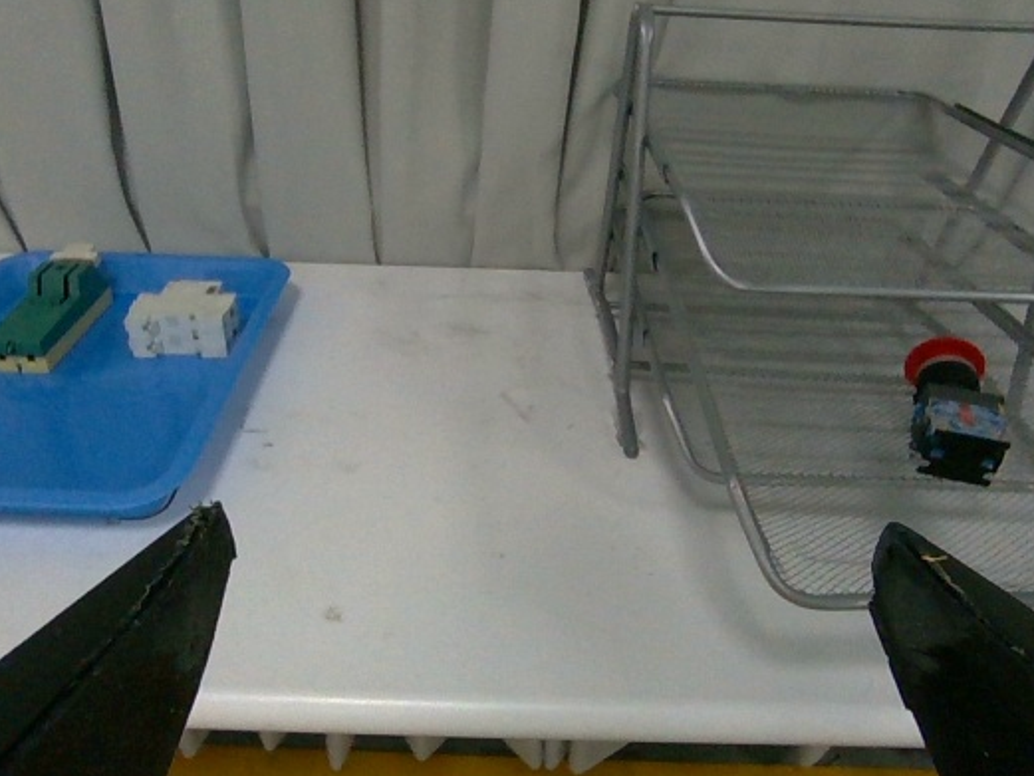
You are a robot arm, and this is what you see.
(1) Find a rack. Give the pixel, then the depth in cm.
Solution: <786, 282>, 41.1 cm
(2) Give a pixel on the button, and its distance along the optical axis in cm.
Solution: <955, 407>, 38.4 cm
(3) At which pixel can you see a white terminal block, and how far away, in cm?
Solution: <183, 322>, 62.0 cm
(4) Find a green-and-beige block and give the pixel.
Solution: <48, 314>
